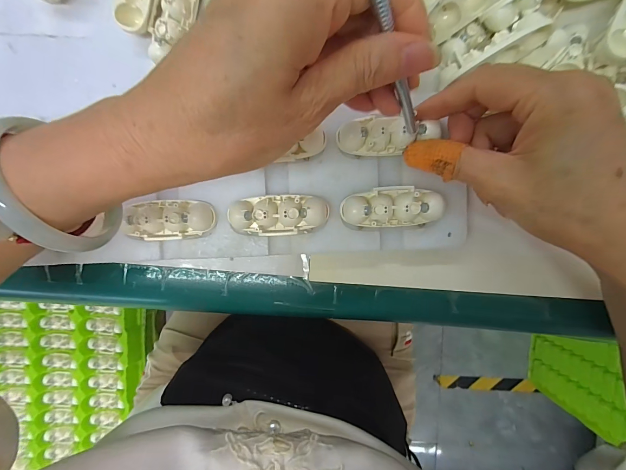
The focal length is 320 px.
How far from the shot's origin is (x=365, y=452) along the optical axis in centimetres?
21.1

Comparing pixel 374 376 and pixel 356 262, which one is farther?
pixel 374 376

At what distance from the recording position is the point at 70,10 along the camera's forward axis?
231 mm

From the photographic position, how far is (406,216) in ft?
0.64

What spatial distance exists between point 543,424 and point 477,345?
1.116 feet

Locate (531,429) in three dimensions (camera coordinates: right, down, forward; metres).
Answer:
(0.740, 0.659, 1.073)

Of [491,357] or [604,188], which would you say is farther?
[491,357]

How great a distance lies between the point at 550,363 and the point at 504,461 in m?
0.39

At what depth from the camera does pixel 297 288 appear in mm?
233

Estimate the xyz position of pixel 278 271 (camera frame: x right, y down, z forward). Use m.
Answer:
(-0.026, 0.026, 0.233)

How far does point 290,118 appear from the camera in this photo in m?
0.12

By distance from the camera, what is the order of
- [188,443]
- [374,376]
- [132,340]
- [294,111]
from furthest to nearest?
[132,340] → [374,376] → [188,443] → [294,111]

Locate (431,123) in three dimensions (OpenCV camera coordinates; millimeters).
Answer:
(70, -66, 188)

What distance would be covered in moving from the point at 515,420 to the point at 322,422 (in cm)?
118.5

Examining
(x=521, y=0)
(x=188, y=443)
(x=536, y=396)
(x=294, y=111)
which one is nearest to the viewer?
(x=294, y=111)

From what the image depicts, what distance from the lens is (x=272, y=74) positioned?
101 mm

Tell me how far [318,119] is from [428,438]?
131.6 centimetres

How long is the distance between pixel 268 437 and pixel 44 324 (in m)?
0.48

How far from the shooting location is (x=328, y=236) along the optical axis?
8.21 inches

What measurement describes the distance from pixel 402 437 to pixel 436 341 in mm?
800

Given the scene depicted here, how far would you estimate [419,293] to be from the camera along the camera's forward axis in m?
0.23

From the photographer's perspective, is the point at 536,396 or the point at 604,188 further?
the point at 536,396

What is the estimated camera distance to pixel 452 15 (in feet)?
0.65
